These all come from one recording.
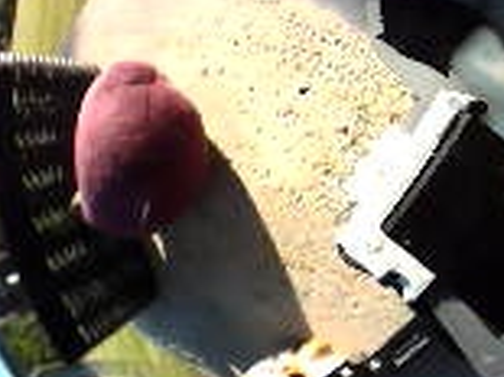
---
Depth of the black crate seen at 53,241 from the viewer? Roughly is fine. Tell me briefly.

0.20m from the camera.

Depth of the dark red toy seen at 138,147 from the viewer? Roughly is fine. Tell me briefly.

The camera is 0.12m from the dark red toy seen at 138,147.

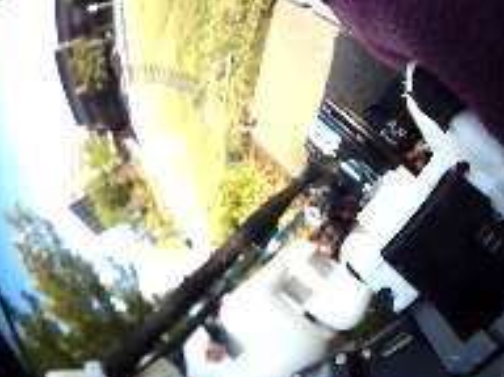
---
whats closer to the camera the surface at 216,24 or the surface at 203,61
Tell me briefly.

The surface at 216,24 is nearer the lens.

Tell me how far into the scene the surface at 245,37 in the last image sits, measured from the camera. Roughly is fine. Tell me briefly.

The depth is 1.47m.

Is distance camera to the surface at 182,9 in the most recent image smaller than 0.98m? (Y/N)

N

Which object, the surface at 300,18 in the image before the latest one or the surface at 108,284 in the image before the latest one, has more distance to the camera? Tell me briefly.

My answer is the surface at 108,284 in the image before the latest one.

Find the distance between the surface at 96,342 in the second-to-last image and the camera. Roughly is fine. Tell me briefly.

Depth: 0.21m.

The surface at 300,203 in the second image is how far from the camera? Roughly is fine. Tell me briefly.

The surface at 300,203 in the second image sits about 2.16m away.

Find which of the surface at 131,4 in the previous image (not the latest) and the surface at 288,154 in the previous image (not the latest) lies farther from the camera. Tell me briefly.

The surface at 131,4 in the previous image (not the latest) is further.

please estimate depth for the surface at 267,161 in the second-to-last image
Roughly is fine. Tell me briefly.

About 0.15m from the camera.

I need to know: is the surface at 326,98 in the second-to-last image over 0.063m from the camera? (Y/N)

Y

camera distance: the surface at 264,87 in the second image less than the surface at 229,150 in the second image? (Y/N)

Y

